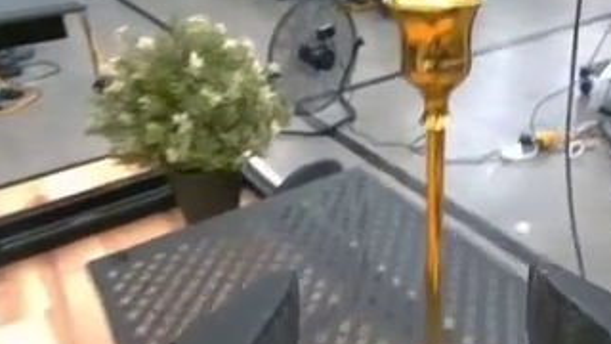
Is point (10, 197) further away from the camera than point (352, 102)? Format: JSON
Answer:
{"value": false}
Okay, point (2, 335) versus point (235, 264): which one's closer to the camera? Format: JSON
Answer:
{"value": "point (235, 264)"}
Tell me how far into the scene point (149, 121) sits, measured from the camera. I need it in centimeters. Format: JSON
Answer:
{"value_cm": 59.4}
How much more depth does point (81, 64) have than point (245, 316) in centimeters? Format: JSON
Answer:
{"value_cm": 403.9}
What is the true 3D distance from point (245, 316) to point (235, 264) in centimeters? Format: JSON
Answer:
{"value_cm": 33.0}
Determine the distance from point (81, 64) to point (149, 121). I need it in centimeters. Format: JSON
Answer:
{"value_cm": 380.8}
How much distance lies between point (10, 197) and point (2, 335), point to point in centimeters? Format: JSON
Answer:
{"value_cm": 27.4}
